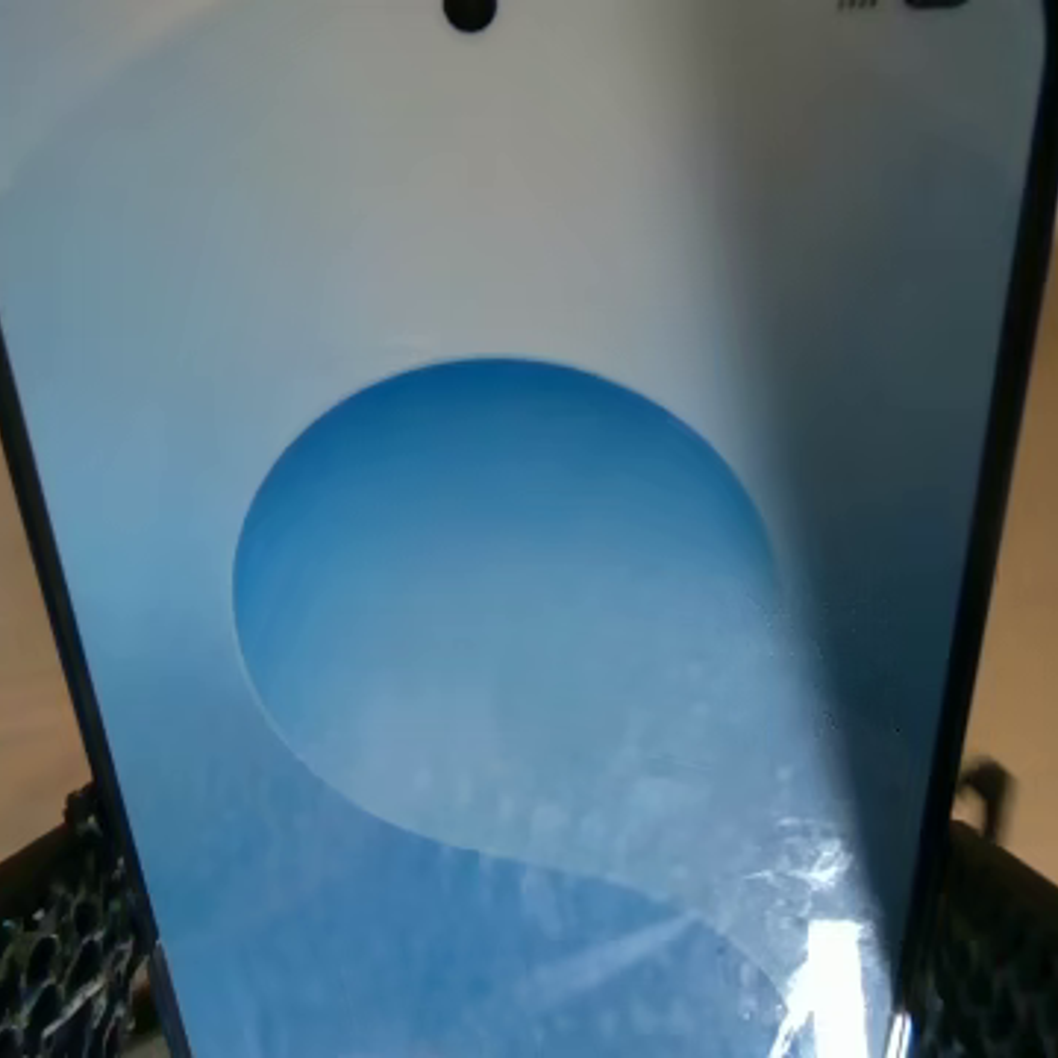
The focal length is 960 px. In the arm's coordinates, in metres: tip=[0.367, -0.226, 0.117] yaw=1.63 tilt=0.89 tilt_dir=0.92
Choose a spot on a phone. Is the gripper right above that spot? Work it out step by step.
Phone: pixel (504, 304)
Where the gripper would land: (523, 868)
Offset right in the image ≈ 0.017 m
Offset up in the image ≈ 0.050 m
Image right, in the arm's axes = (cos(yaw), sin(yaw)) = (cos(1.63), sin(1.63)) = (-0.059, 0.998)
Image up, in the arm's axes = (-sin(yaw), cos(yaw)) = (-0.998, -0.059)
Move = offset right × image right + offset up × image up = 0.017 × (-0.059, 0.998) + 0.050 × (-0.998, -0.059) = (-0.051, 0.014) m
Goal = tip + move = (0.367, -0.226) + (-0.051, 0.014) = (0.316, -0.212) m
Distance to move = √((-0.051)² + 0.014²) = 0.053 m
Lined up (within 0.02 m)? 0.053 ≥ 0.02, so no
